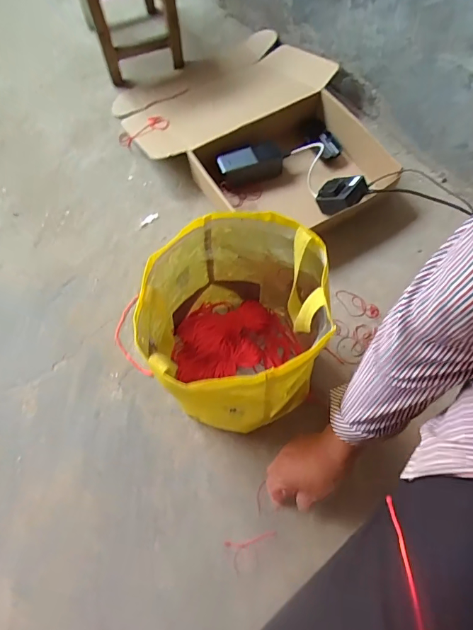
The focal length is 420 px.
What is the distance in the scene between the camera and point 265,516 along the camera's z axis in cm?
60.3

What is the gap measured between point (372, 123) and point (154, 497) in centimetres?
82.7

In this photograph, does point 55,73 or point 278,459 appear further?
point 55,73

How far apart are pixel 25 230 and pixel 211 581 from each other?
70.5 centimetres

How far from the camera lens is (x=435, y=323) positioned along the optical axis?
365 mm

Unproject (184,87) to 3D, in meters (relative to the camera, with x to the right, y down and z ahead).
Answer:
(-0.118, -0.517, 0.948)

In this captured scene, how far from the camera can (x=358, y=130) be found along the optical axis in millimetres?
829

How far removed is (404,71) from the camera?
0.747m

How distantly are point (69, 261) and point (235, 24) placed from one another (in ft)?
2.436

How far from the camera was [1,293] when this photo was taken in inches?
29.91

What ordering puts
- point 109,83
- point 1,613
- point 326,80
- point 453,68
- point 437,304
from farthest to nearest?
point 109,83, point 326,80, point 453,68, point 1,613, point 437,304

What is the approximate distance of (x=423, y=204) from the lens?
0.814m

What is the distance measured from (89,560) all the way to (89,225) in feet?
1.889

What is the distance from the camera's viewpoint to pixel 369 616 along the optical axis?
1.290ft

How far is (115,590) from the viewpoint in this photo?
0.573 m

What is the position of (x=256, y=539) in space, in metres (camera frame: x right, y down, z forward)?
(0.029, 0.317, 0.590)

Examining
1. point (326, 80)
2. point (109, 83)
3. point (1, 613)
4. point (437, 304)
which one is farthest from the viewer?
point (109, 83)

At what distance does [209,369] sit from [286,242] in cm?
23.3

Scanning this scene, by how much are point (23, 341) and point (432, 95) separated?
0.846 metres

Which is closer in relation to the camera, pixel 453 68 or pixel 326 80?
pixel 453 68

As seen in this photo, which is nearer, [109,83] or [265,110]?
[265,110]

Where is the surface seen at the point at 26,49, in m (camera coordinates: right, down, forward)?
(-0.526, -0.664, 1.045)

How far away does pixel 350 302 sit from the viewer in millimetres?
749
